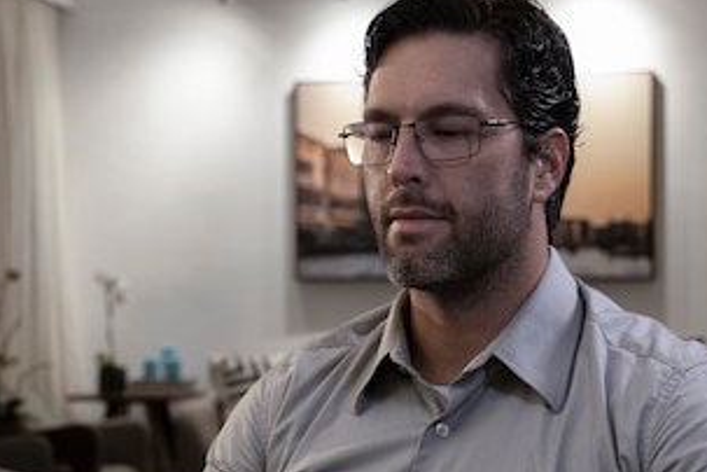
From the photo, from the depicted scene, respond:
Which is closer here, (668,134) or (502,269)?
(502,269)

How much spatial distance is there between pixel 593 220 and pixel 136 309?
6.52 feet

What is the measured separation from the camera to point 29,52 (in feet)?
25.4

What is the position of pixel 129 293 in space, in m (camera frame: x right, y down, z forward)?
(-0.97, 0.25, 8.08)

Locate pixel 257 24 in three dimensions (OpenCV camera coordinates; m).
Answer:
(-0.41, -0.90, 7.99)

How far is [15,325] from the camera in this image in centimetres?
744

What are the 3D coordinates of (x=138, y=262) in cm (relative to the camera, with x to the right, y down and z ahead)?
(-93, 12, 809)

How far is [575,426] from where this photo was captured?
1.62 metres

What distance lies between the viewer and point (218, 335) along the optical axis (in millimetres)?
8011

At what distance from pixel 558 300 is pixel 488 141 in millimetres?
168

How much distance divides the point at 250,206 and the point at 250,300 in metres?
0.40

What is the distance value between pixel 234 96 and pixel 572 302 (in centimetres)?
638

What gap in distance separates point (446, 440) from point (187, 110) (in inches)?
255

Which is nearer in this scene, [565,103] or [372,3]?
[565,103]

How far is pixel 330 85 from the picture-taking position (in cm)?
789

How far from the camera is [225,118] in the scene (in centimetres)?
804

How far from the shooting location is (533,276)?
1.71 m

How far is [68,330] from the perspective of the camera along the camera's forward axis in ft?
25.9

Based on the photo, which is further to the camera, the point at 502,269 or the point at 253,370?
the point at 253,370

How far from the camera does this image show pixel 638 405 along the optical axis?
158 cm

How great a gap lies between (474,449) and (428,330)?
5.2 inches
